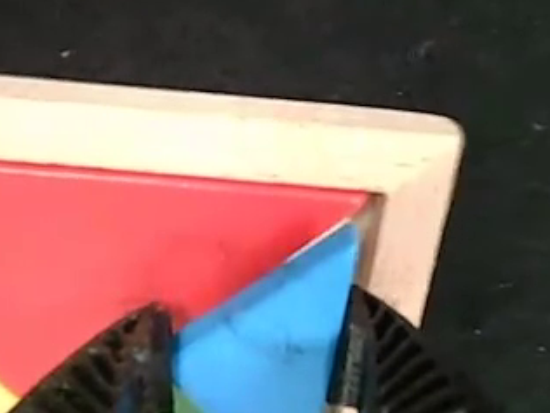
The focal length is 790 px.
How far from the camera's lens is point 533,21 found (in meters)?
0.120

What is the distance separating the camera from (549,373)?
153 millimetres

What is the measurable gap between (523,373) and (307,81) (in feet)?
0.241

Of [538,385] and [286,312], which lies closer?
[286,312]

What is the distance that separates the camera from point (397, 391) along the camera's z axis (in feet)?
0.346

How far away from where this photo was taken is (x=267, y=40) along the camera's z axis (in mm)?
119

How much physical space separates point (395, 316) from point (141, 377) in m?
0.038

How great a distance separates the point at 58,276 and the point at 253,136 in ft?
0.134

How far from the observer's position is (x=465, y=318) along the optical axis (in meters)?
0.146

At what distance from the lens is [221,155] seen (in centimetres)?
12.4

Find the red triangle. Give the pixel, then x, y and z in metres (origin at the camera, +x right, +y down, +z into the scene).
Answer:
(32,251), at (-0.040, 0.007, 0.130)

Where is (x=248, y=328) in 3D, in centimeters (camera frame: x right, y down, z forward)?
(-0.4, 1.8, 11.9)

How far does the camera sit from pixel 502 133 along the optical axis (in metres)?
0.129

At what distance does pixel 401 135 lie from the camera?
0.124m

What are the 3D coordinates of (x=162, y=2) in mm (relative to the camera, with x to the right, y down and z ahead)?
(-16, -30, 115)

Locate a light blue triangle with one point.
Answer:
(265, 363)

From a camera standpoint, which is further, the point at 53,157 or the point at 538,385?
the point at 538,385
